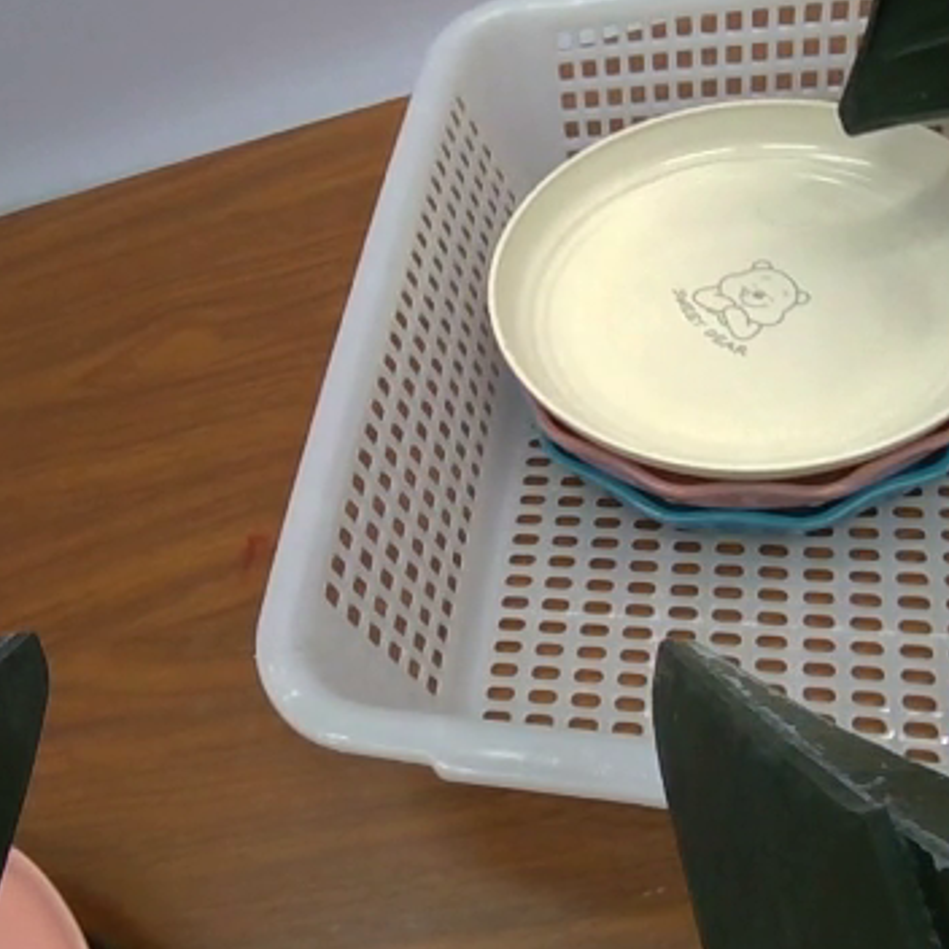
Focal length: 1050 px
What's the approach-axis offset to the pink plate at pixel (710, 492) from the fingertips, in centimetres? A rough figure will do. Use a full sentence. The gripper's remaining advance to be level with the pink plate at pixel (710, 492) is 16 centimetres.
The pink plate at pixel (710, 492) sideways from the fingers: how far, in centimetres? A rough figure will do. Use a full sentence. I need to move sideways to line up with the pink plate at pixel (710, 492), and the move is 12 centimetres to the right.
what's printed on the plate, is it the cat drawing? It's not a cat, the drawing on the plate is a bear.
Where does the cream plate at pixel (764, 284) sit, left or right, with respect to the gripper? Use a full sentence. The lateral correction needed for the cream plate at pixel (764, 284) is to the right.
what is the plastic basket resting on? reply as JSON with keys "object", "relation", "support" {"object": "white plastic basket", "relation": "on", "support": "brown wood-grain surface"}
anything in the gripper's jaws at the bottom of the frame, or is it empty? The jaws at the bottom of the frame look empty.
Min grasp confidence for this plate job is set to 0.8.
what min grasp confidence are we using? 0.8 minimum
